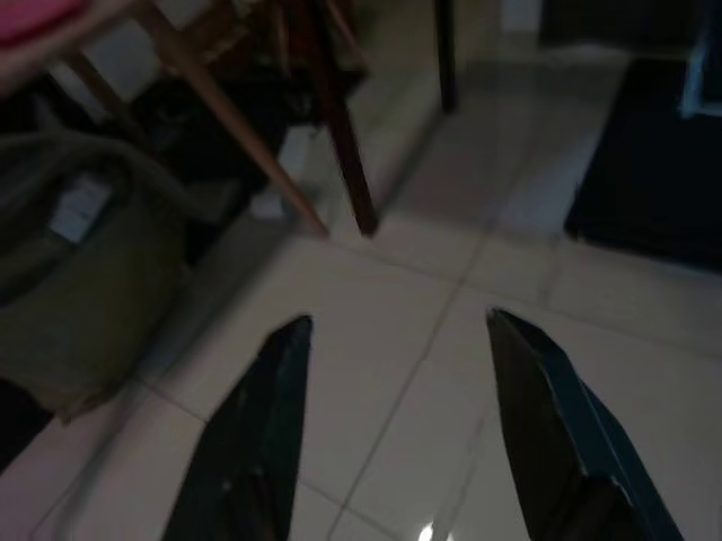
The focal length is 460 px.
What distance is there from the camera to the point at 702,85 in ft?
4.22

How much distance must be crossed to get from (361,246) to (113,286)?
558 millimetres

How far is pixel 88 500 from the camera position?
2.915 ft

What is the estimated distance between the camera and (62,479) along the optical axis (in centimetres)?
92.9

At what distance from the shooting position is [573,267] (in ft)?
3.24

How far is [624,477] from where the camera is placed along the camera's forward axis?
0.07 m

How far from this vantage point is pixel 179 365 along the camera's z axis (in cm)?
103.9

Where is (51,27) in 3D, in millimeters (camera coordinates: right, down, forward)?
(-430, -334, 631)

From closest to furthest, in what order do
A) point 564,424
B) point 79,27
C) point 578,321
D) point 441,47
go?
point 564,424
point 79,27
point 578,321
point 441,47

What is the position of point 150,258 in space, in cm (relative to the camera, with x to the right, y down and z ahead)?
(-44.9, -2.4, 96.8)

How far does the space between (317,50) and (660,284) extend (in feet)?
2.66

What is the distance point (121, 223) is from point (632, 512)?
0.98m

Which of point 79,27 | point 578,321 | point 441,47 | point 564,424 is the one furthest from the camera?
point 441,47

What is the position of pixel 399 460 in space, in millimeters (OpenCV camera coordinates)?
(65, 337, 811)

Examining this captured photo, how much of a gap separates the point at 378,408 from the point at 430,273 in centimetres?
33.8

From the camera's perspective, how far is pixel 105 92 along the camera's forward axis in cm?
116.7

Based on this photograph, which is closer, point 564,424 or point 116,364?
point 564,424

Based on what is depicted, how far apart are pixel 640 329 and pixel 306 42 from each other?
82.2 cm

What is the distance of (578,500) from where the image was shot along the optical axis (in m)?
0.07

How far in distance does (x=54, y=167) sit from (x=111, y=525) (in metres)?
0.69

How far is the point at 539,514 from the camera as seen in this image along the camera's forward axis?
78mm

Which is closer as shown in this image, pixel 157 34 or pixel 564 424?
pixel 564 424

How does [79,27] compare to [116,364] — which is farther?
[116,364]
